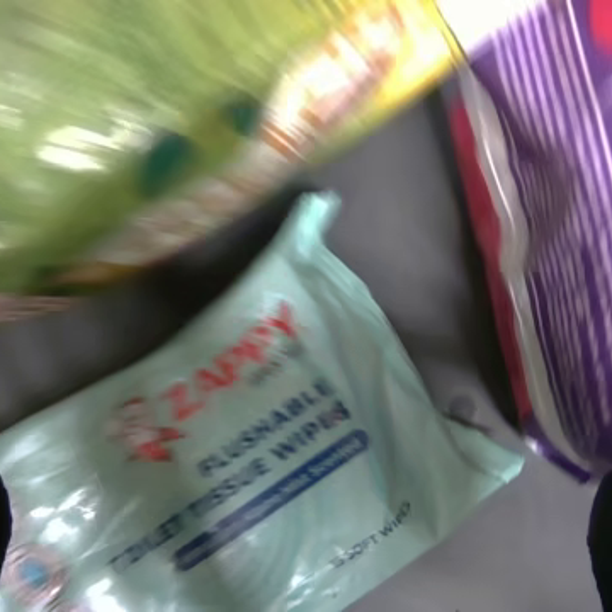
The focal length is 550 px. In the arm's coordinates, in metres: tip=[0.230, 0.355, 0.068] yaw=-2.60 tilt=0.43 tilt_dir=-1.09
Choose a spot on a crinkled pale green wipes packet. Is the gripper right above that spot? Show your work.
Crinkled pale green wipes packet: at (247, 476)
Going straight down, the gripper lands at: (282, 465)
Offset right in the image ≈ -0.007 m
Offset up in the image ≈ -0.003 m
Image right, in the arm's axes = (cos(yaw), sin(yaw)) = (cos(-2.60), sin(-2.60)) = (-0.857, -0.516)
Image up, in the arm's axes = (-sin(yaw), cos(yaw)) = (0.516, -0.857)
Move = offset right · image right + offset up · image up = -0.007 · (-0.857, -0.516) + (-0.003) · (0.516, -0.857) = (0.004, 0.006) m
Target = tip + move = (0.230, 0.355) + (0.004, 0.006) = (0.234, 0.361) m
Distance to move = √(0.004² + 0.006²) = 0.007 m
Lined up (within 0.02 m)? 0.007 < 0.02, so yes
